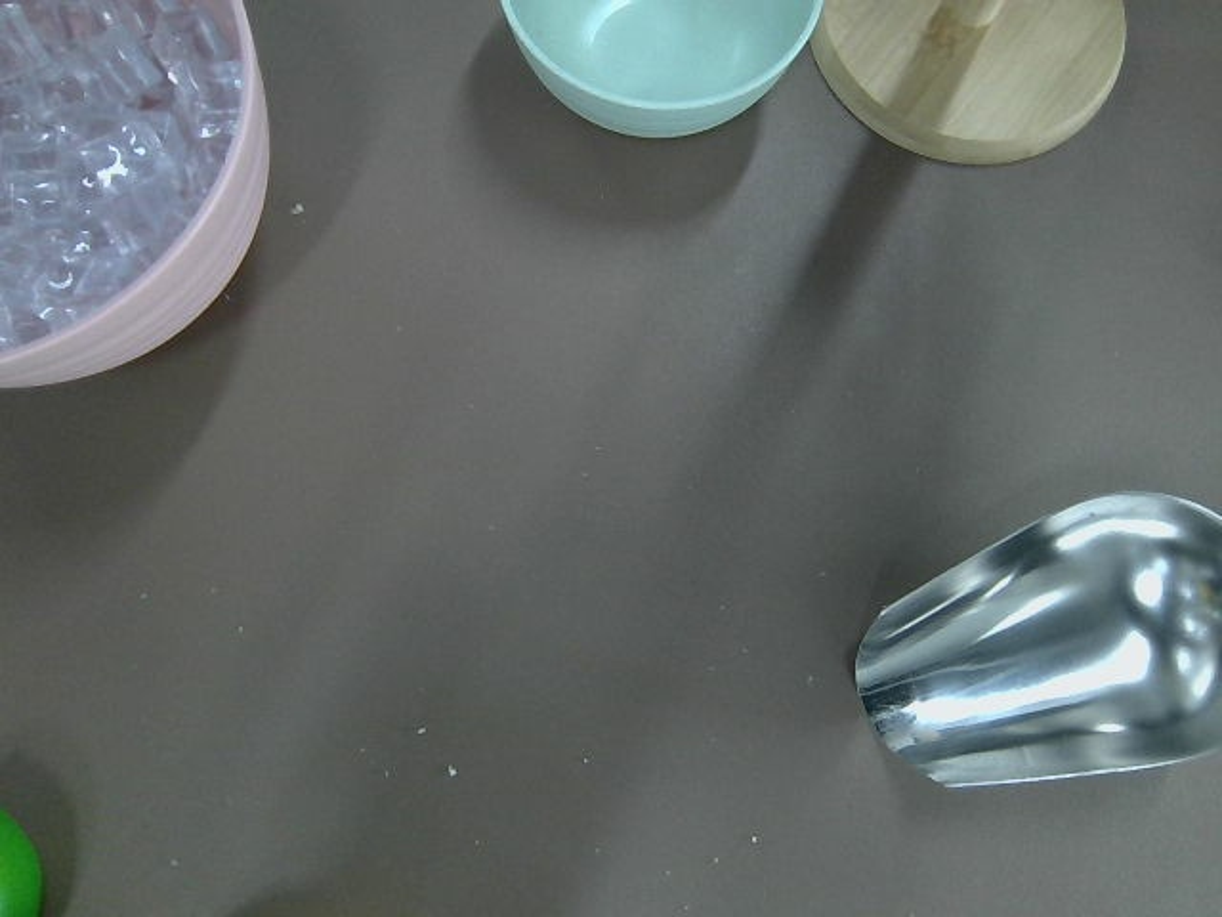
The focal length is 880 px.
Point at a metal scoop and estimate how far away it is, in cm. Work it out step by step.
Position in the image: (1054, 658)
Edge pixels: (1030, 526), (1059, 777)
Span in pixels = sqrt((1059 - 1030)^2 + (777 - 526)^2) = 253 px
Physical span ≈ 9.3 cm
Depth = focal length * physical span / span in pixels = 880 * 9.3 / 253 = 32.3 cm
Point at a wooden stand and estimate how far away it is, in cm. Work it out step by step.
Position in the image: (965, 81)
Edge pixels: (827, 82), (1114, 82)
Span in pixels = 1114 - 827 = 287 px
Physical span ≈ 13.2 cm
Depth = focal length * physical span / span in pixels = 880 * 13.2 / 287 = 40.5 cm
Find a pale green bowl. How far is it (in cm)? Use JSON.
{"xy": [646, 67], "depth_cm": 40.5}
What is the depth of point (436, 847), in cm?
33.5
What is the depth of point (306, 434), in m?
0.37
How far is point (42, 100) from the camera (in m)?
0.35
